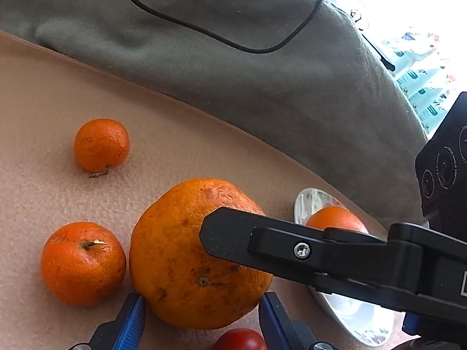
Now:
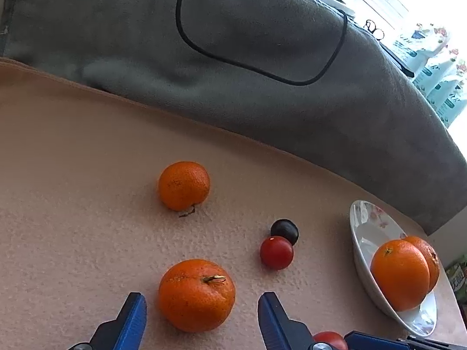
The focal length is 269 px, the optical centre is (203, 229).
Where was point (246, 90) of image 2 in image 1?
[196, 55]
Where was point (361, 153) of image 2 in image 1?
[323, 140]
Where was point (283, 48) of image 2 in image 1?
[243, 15]
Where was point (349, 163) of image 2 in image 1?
[309, 150]
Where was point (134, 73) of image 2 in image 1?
[83, 33]
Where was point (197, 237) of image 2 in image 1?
[106, 201]
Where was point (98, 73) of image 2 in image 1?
[49, 32]
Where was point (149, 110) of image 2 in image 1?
[94, 71]
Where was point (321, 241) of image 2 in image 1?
hidden
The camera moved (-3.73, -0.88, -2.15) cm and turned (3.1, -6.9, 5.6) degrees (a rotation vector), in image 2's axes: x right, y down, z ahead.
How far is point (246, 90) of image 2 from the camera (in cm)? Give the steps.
Match in image 1: (196, 55)
Lens distortion: too large to triangulate
Depth ≈ 23.4 cm
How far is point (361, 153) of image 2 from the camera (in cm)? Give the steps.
Match in image 1: (323, 140)
Lens distortion: too large to triangulate
Depth ≈ 29.6 cm
